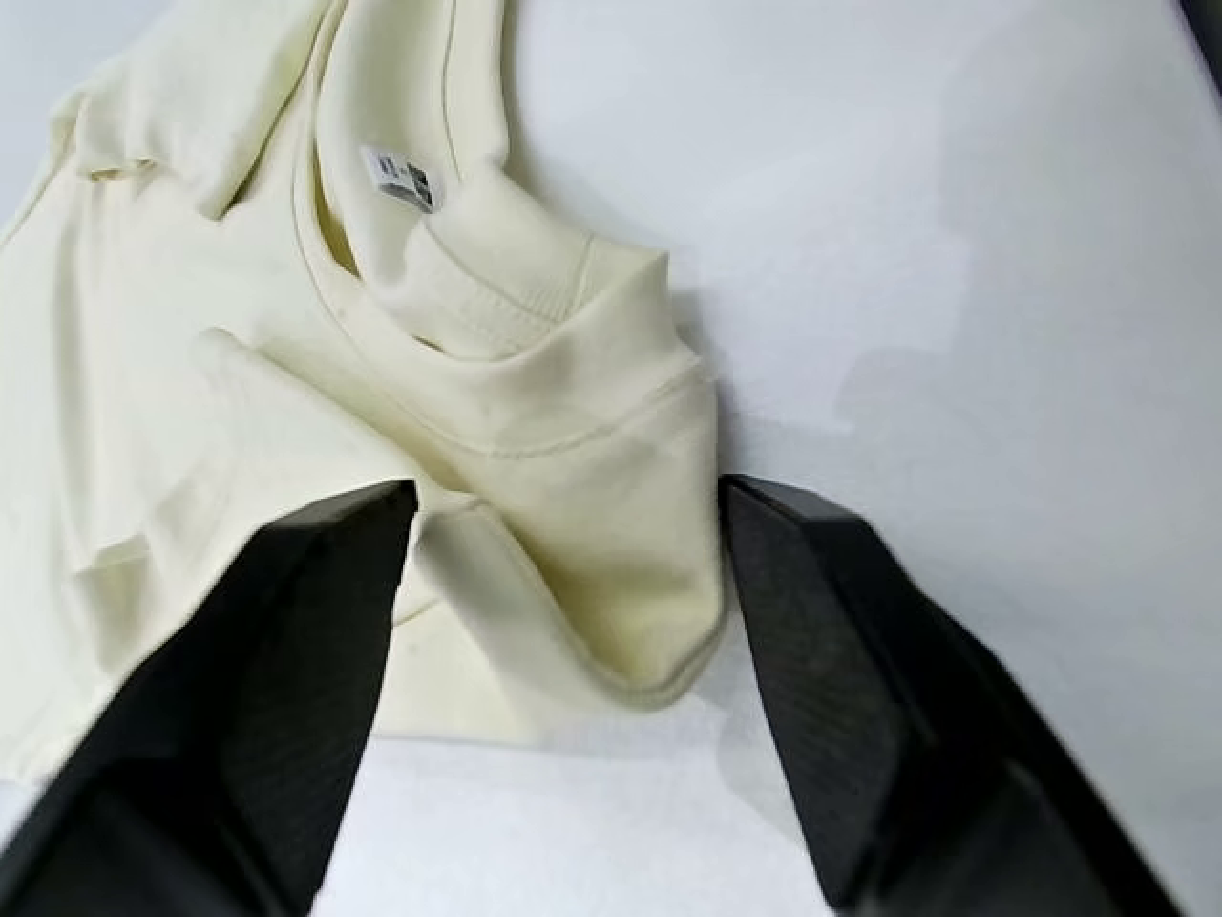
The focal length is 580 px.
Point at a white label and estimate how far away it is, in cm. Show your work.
Location: (403, 176)
Opposite edges: (366, 161), (435, 194)
Apparent size = sqrt((435 - 366)**2 + (194 - 161)**2) = 76 px
Physical size ~ 1.6 cm
Depth = focal length * physical size / apparent size = 580 * 1.6 / 76 = 12.2 cm
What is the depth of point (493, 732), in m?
0.12
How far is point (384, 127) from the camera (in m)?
0.12
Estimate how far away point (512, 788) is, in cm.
12.7
